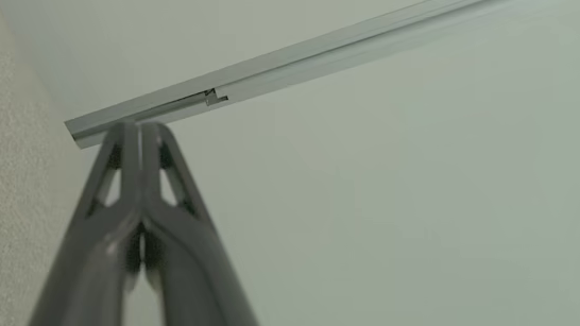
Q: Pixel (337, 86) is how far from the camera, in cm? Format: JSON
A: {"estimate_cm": 86.7}
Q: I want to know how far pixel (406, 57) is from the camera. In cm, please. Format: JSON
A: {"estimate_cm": 86.1}
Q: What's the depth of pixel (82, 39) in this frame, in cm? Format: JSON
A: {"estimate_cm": 71.1}
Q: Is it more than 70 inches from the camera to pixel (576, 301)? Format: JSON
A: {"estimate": false}
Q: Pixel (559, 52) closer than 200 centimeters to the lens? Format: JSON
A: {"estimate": true}
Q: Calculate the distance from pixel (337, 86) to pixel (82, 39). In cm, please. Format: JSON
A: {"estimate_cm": 40.8}
